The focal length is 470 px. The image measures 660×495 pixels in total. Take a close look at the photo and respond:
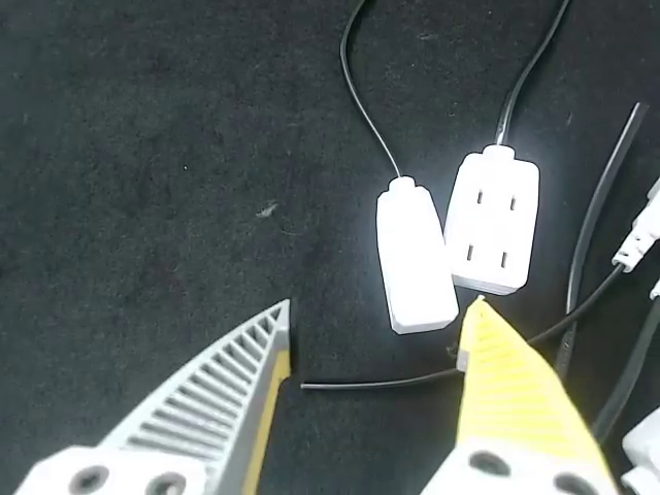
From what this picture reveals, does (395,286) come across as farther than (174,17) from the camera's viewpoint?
No

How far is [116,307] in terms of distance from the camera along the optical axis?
0.183 m

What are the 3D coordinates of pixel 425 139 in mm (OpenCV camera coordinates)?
(43, -42, 192)

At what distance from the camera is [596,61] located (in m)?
0.196

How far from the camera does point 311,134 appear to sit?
195mm

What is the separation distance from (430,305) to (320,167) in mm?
75

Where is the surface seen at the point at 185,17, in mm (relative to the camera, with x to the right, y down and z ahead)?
(-61, -102, 215)

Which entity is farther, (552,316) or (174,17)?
(174,17)

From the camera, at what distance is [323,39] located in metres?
0.207

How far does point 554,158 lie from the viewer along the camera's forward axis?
0.186m

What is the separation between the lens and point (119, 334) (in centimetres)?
18.0

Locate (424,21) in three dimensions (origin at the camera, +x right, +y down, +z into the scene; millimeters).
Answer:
(46, -96, 206)

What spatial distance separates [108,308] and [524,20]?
0.210 meters

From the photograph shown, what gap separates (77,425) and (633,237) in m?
0.212

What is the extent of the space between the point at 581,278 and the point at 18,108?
0.243 m

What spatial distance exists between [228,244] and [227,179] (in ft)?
0.090

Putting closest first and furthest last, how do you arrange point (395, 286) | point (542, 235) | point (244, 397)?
point (244, 397) < point (395, 286) < point (542, 235)

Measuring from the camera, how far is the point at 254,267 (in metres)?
0.183

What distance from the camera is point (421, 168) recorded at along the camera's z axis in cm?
18.9

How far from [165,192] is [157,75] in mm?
55

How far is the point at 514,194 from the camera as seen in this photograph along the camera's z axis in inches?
6.50

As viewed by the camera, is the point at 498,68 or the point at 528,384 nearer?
the point at 528,384

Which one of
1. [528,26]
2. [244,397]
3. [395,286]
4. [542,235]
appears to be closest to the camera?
[244,397]
